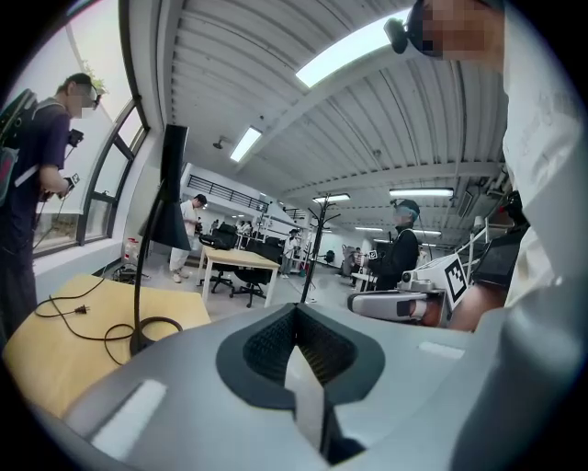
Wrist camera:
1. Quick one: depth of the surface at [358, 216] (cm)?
546 centimeters
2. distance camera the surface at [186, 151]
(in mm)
2984 millimeters
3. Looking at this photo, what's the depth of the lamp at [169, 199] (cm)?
23 centimeters
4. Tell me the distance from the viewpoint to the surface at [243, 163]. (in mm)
3143 millimeters
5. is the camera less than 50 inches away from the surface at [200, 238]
nope
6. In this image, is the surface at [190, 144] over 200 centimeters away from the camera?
yep
